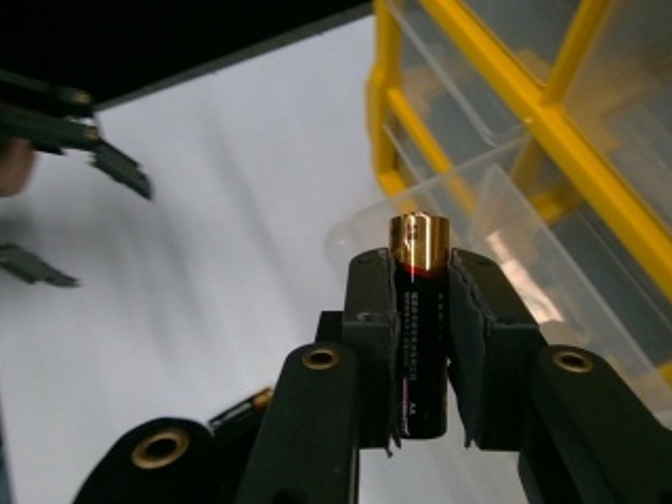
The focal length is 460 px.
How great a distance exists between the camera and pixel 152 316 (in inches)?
15.00

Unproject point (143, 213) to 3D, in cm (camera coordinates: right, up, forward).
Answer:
(-17.1, 3.5, 42.5)

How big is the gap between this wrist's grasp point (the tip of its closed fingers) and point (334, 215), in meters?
0.301

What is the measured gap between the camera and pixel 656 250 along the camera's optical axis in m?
0.145

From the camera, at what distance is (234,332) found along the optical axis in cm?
36.9

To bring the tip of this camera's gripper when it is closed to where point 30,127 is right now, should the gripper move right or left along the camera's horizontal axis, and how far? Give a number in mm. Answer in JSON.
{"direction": "left", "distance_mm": 186}

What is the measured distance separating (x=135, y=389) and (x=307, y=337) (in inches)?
5.28

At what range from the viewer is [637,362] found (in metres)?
0.155

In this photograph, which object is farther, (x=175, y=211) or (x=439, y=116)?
(x=175, y=211)

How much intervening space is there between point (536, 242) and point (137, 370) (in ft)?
1.020

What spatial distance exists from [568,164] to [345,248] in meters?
0.092

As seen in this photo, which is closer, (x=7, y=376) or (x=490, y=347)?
(x=490, y=347)

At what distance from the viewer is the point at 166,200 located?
0.429 m

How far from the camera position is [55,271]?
266mm

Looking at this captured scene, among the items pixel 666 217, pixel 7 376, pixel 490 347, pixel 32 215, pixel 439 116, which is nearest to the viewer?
pixel 490 347

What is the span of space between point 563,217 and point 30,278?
303 mm

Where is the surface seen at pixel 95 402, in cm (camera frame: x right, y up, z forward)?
(-17.8, -11.2, 35.5)

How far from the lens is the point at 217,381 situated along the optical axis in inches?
13.91

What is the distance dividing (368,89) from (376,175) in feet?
0.288

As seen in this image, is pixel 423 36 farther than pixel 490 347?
Yes

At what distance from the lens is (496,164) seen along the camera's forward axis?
0.623 ft

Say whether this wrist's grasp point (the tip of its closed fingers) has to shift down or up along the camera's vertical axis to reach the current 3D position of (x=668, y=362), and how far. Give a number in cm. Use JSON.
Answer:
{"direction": "down", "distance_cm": 5.0}

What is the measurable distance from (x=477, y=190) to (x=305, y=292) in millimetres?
206

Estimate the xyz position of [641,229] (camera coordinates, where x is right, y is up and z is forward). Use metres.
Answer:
(0.106, 0.008, 0.149)

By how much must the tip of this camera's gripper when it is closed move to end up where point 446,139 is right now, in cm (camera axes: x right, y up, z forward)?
(4.9, 7.5, 16.0)

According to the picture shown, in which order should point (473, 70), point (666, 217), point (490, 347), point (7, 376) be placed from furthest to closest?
point (7, 376)
point (473, 70)
point (666, 217)
point (490, 347)

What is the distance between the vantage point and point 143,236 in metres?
0.414
